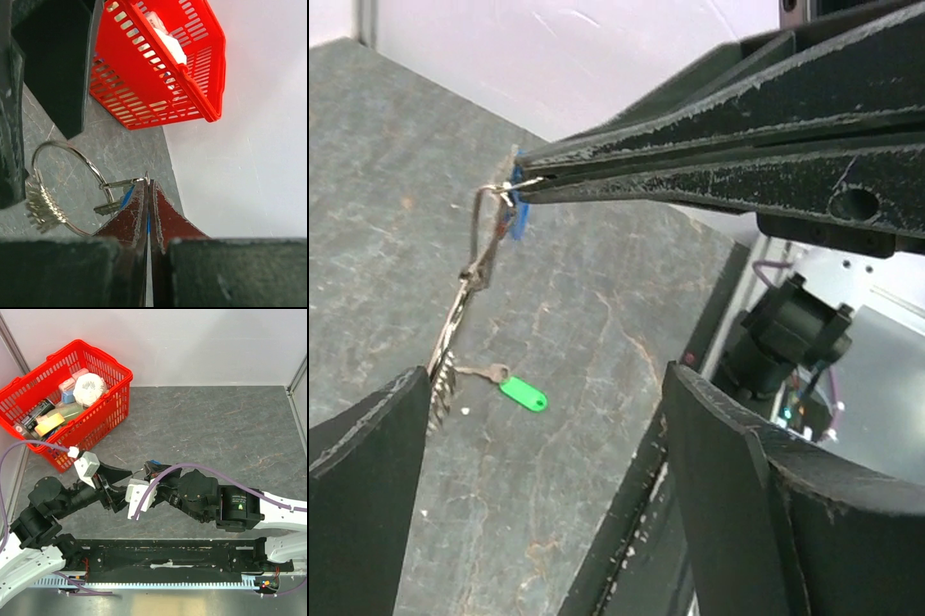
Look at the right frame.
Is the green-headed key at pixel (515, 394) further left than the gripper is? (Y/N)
Y
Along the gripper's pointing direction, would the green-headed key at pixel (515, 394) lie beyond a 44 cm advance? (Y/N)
N
